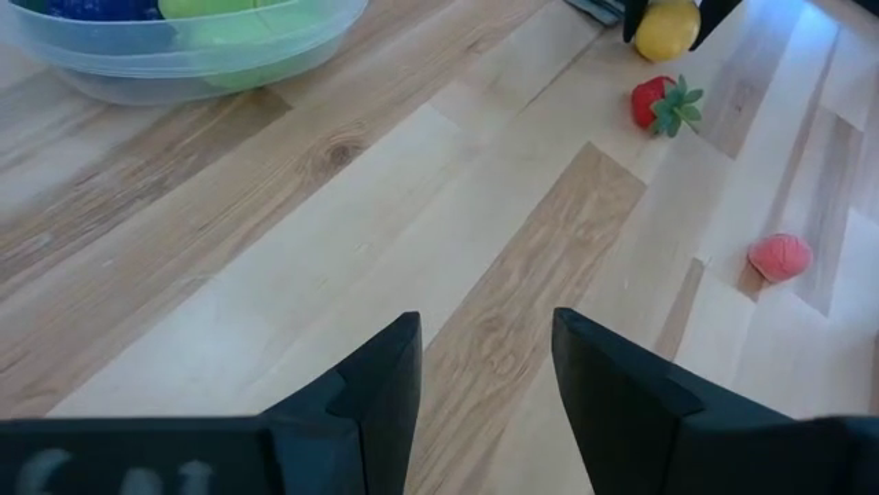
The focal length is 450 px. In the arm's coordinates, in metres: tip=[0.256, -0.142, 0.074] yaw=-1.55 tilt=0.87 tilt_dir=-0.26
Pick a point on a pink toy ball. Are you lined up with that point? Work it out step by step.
Pink toy ball: pixel (779, 255)
Spot straight below the gripper: (405, 389)
Error right in the picture ≈ 0.211 m
Error up in the picture ≈ 0.081 m
Picture right, in the arm's axes = (cos(yaw), sin(yaw)) = (cos(-1.55), sin(-1.55)) = (0.021, -1.000)
Picture up, in the arm's axes = (-sin(yaw), cos(yaw)) = (1.000, 0.021)
Move = error right × picture right + error up × picture up = 0.211 × (0.021, -1.000) + 0.081 × (1.000, 0.021) = (0.085, -0.209) m
Target = tip + move = (0.256, -0.142) + (0.085, -0.209) = (0.341, -0.351) m
Distance to move = √(0.085² + (-0.209)²) = 0.226 m
Lined up (within 0.02 m)? 0.226 ≥ 0.02, so no
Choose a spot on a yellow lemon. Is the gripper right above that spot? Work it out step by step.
Yellow lemon: pixel (666, 33)
Spot straight below the gripper: (405, 389)
Error right in the picture ≈ 0.166 m
Error up in the picture ≈ 0.238 m
Picture right, in the arm's axes = (cos(yaw), sin(yaw)) = (cos(-1.55), sin(-1.55)) = (0.021, -1.000)
Picture up, in the arm's axes = (-sin(yaw), cos(yaw)) = (1.000, 0.021)
Move = error right × picture right + error up × picture up = 0.166 × (0.021, -1.000) + 0.238 × (1.000, 0.021) = (0.241, -0.161) m
Target = tip + move = (0.256, -0.142) + (0.241, -0.161) = (0.497, -0.303) m
Distance to move = √(0.241² + (-0.161)²) = 0.290 m
Lined up (within 0.02 m)? 0.290 ≥ 0.02, so no
